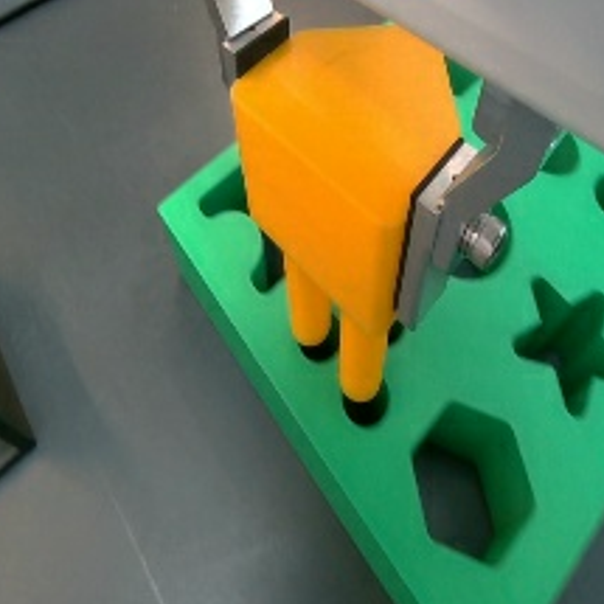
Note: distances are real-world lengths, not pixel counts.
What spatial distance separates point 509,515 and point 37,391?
10.36 inches

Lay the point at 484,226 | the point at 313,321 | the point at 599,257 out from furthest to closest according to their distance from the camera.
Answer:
the point at 599,257 > the point at 313,321 > the point at 484,226

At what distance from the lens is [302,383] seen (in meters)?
0.20

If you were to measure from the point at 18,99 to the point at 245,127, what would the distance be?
0.31m

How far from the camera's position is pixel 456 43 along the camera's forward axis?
7.6 cm

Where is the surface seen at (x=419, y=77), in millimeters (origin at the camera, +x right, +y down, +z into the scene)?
(36, -52, 133)

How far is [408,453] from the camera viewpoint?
0.628 feet

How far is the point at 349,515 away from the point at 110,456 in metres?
0.14

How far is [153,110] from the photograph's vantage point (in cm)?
34.3

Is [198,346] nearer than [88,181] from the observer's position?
Yes

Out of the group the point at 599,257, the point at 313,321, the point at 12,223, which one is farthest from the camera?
the point at 12,223

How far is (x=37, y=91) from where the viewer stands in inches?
13.95

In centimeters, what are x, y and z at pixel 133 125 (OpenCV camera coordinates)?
(-12.8, -10.1, 33.8)

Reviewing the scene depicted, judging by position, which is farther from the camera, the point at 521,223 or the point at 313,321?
the point at 521,223

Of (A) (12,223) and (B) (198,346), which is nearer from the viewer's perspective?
(B) (198,346)

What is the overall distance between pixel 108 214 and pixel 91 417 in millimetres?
110

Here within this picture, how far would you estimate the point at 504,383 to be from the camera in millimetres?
202

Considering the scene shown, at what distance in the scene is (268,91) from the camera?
0.432ft

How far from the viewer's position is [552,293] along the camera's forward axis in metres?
0.22

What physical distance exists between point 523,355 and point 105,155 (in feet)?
0.99

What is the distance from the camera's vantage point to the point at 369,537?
0.19 metres

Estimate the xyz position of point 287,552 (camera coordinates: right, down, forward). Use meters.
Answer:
(-0.007, 0.096, 0.223)

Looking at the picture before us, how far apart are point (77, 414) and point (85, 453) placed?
20 mm
